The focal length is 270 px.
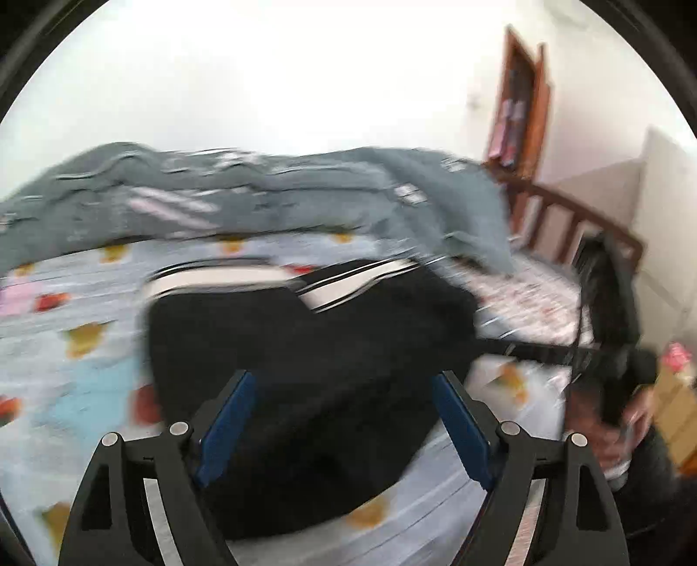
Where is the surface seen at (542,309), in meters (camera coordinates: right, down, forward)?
(0.465, 0.018, 0.507)

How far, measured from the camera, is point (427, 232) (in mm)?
657

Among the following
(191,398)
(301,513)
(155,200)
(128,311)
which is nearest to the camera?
(301,513)

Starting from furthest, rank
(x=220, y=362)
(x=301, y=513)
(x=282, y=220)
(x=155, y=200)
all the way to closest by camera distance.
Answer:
(x=282, y=220) → (x=155, y=200) → (x=220, y=362) → (x=301, y=513)

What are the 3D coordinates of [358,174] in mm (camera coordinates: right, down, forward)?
(32, -287, 558)

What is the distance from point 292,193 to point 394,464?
50.0cm

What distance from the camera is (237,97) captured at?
0.559m

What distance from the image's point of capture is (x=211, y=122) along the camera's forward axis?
1.849 ft

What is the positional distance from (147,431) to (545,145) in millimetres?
2405

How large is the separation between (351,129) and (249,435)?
0.947 meters

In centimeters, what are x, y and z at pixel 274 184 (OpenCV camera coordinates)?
(-14.0, -23.5, 49.0)

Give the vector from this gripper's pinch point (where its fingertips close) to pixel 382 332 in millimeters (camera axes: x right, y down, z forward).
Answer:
(45, 1, 183)

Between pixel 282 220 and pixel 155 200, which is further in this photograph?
pixel 282 220

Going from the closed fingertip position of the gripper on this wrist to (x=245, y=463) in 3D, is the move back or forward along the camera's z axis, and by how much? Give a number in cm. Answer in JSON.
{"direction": "forward", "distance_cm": 2.2}

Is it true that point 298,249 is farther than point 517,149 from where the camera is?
No

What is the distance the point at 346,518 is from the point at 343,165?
63.7 cm

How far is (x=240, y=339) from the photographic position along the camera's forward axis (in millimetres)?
250

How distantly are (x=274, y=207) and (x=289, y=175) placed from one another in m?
0.078

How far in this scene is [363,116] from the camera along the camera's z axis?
793 millimetres

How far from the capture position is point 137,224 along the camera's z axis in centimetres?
37.4

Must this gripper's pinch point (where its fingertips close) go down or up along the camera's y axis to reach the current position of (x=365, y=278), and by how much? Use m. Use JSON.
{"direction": "up", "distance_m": 0.070}

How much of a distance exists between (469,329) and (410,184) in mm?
518

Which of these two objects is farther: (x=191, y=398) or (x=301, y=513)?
(x=191, y=398)

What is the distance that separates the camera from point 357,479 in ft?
0.565

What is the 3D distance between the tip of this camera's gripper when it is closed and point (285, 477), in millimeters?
102

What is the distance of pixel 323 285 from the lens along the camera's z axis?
0.367 meters

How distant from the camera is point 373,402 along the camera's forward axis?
0.227m
